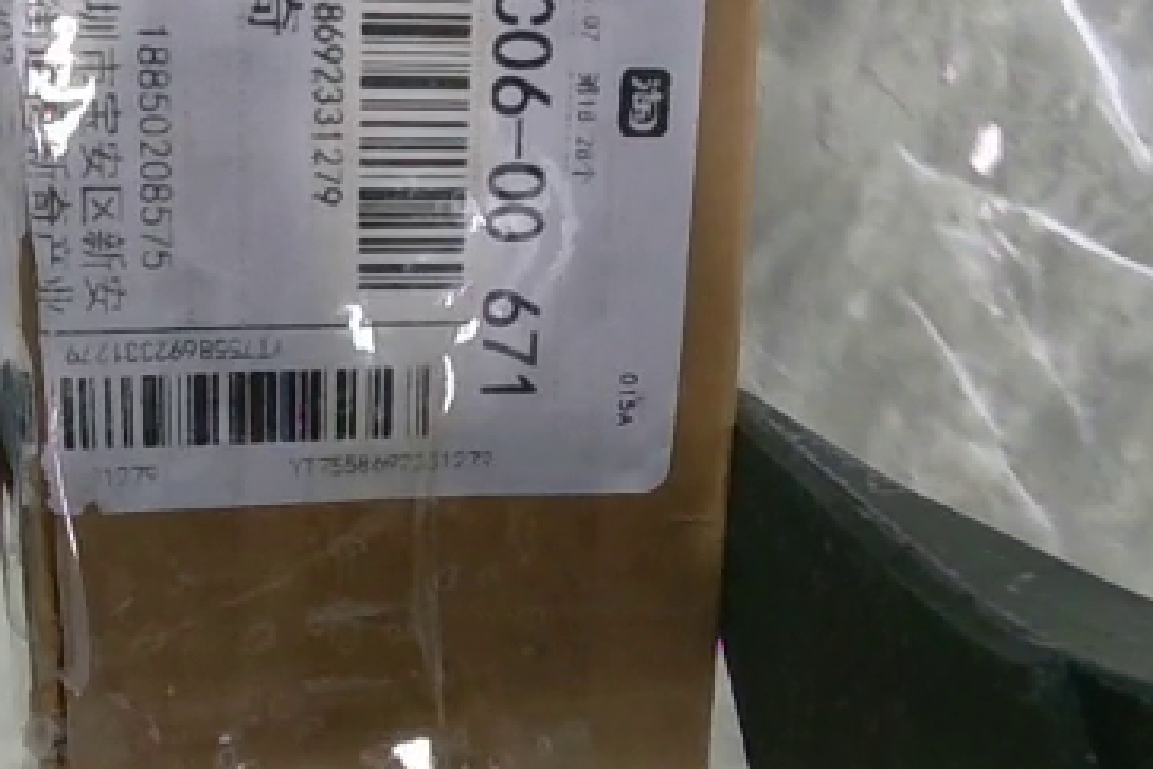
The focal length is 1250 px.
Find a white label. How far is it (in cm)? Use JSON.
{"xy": [350, 52], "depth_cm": 11.6}
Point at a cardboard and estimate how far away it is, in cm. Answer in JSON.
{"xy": [373, 757], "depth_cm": 12.8}
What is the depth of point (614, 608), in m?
0.131
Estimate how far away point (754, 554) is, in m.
0.124
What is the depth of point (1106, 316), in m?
0.222
